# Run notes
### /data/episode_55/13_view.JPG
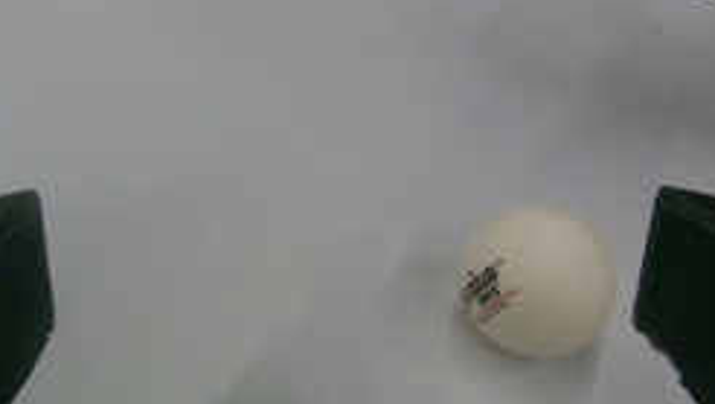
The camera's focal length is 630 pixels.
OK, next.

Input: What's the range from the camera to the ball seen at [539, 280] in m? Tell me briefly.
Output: Roughly 0.162 m from the viewpoint.
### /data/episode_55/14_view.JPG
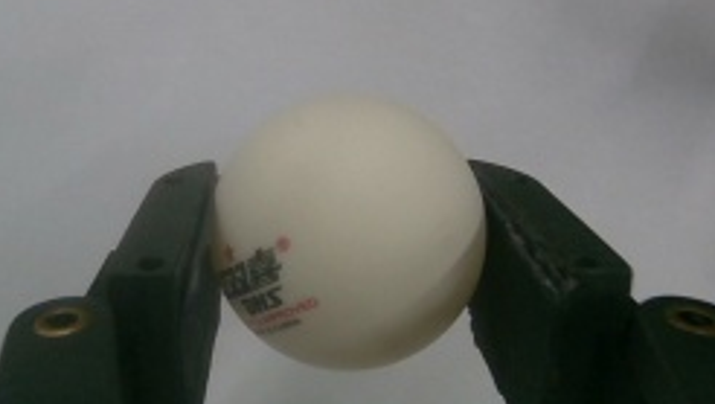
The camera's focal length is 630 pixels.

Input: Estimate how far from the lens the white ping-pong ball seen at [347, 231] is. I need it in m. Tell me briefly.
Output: Looks like 0.070 m.
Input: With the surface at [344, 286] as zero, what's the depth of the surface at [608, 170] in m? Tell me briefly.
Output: Around 0.197 m, I think.
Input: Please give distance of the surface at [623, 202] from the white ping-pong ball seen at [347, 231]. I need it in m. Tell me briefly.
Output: My estimate is 0.216 m.
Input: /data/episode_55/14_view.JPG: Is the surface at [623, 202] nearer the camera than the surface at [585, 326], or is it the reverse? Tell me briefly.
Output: Closer: the surface at [585, 326]
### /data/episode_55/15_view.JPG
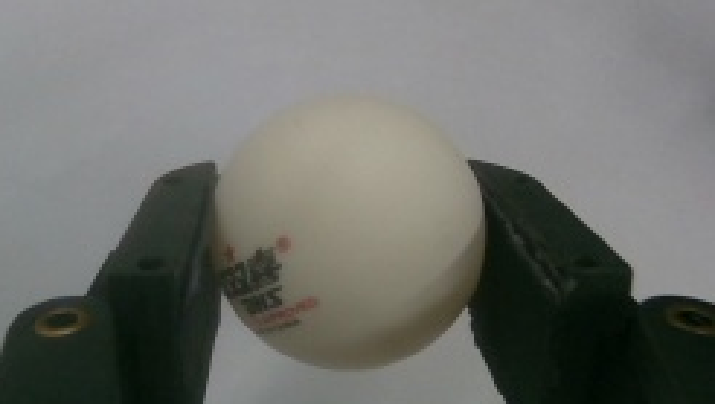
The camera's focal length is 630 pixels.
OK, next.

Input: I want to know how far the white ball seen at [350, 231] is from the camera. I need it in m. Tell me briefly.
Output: Looks like 0.071 m.
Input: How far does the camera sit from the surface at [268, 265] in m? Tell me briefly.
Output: About 0.074 m.
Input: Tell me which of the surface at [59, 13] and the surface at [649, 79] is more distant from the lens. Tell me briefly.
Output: The farther one is the surface at [649, 79].
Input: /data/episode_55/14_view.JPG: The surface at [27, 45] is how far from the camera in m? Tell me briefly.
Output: About 0.208 m.
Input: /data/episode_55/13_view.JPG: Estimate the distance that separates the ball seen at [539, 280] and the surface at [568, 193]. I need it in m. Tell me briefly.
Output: Around 0.096 m, point to point.
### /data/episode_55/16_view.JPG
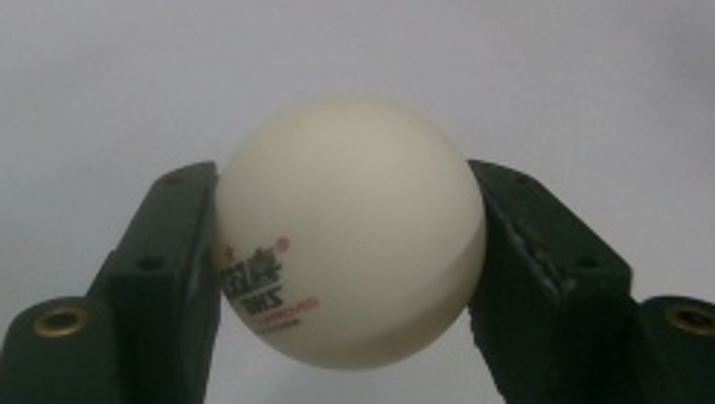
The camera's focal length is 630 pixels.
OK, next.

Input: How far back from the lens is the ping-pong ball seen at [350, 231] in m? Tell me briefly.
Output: It's roughly 0.069 m from the lens.
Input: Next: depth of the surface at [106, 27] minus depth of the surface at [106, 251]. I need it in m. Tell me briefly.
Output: By about 0.048 m.
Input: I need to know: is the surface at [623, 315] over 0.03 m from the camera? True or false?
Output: True
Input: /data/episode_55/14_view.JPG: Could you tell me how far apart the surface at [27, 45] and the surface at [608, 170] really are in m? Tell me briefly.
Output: About 0.228 m apart.
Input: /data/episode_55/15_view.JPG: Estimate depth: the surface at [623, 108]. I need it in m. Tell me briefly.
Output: That's 0.310 m.
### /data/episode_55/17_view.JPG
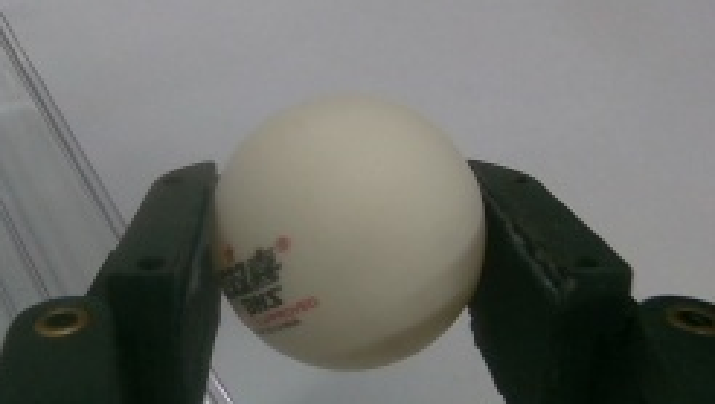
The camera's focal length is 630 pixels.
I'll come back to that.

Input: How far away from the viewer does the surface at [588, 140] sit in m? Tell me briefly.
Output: That's 0.298 m.
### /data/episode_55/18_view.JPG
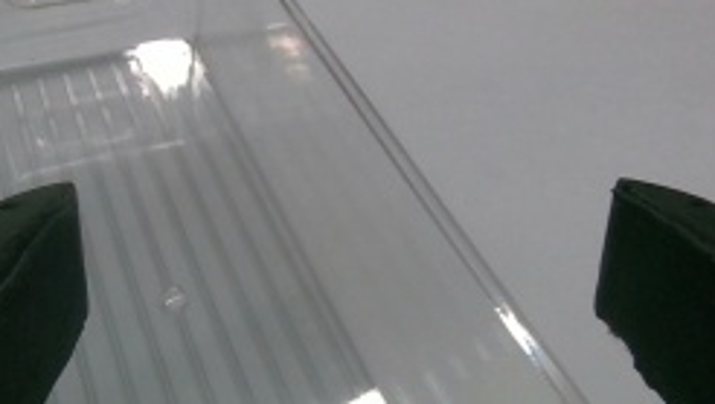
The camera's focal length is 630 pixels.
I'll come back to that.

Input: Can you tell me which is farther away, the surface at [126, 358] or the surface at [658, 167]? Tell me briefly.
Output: Looks like the surface at [658, 167].
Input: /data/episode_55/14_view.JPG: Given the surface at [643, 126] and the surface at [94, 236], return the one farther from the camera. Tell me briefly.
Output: The surface at [643, 126] is further away.
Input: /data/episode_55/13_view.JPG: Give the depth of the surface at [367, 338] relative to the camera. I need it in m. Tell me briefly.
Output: I'd say 0.180 m.
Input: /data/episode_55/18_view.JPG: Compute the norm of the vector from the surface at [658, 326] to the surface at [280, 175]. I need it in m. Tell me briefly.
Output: It comes to 0.165 m.
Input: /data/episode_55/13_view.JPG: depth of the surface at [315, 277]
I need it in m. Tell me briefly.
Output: Its depth is about 0.191 m.
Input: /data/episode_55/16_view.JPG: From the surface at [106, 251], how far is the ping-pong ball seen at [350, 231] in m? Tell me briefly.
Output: Approximately 0.143 m.
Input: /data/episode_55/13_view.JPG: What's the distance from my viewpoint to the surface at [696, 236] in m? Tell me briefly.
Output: Maybe 0.080 m.
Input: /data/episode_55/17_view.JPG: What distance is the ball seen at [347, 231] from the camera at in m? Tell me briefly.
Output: Looks like 0.067 m.
